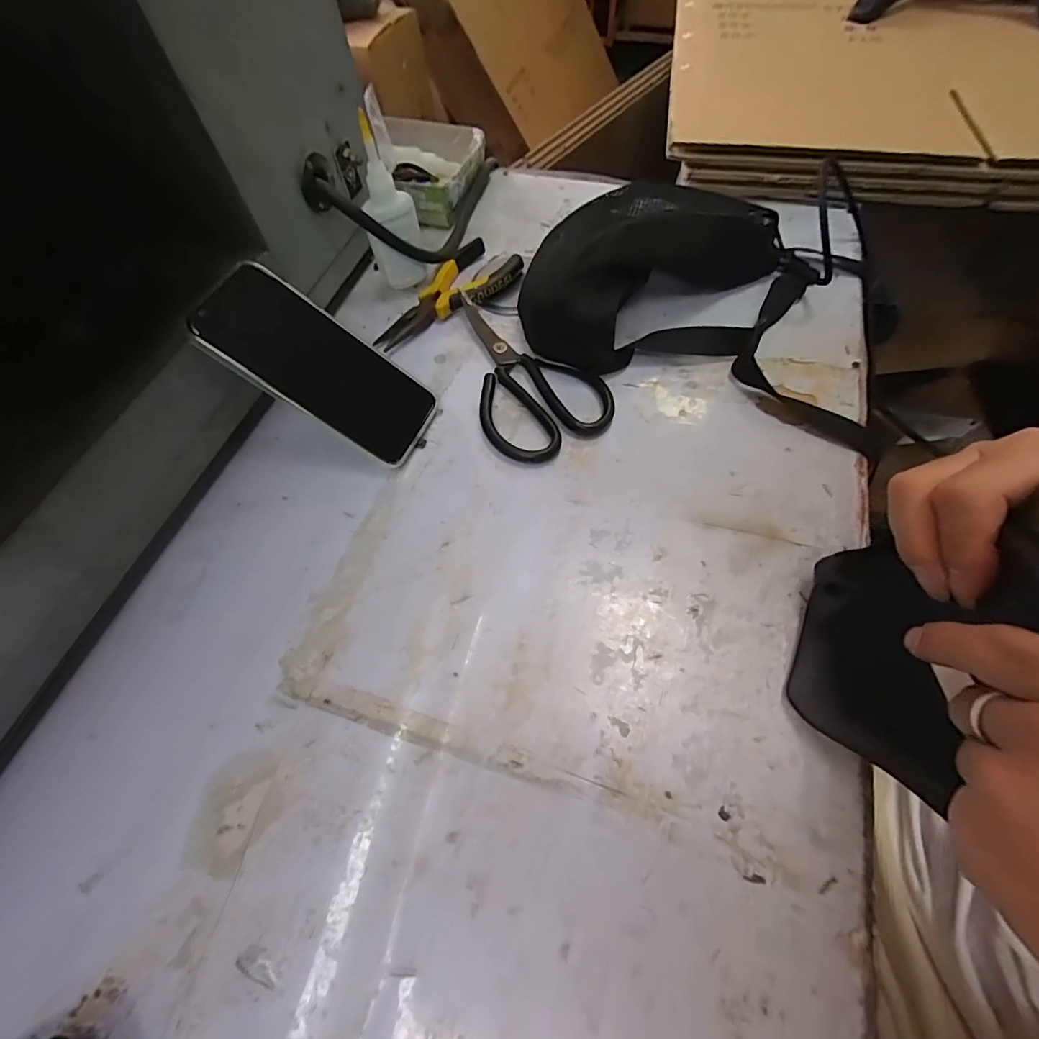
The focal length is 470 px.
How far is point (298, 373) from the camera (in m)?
0.340
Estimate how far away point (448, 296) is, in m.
0.430
